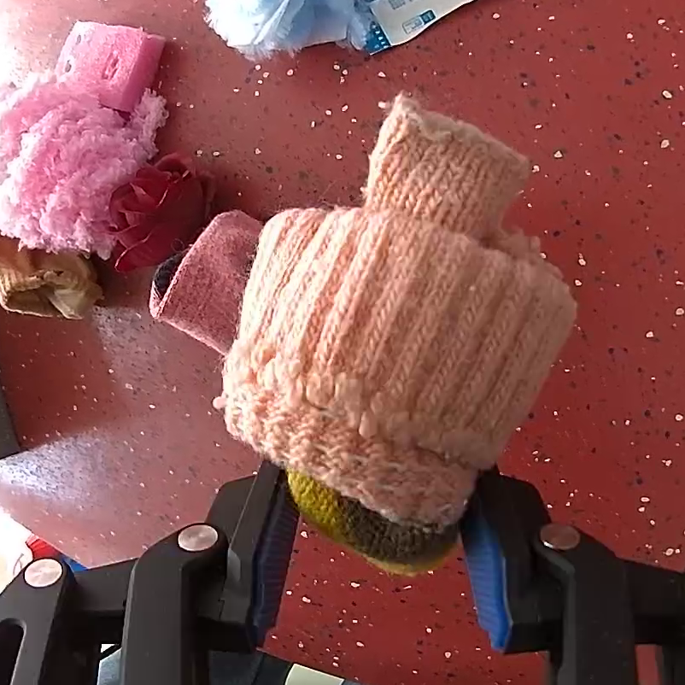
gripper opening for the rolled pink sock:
5.5 centimetres.
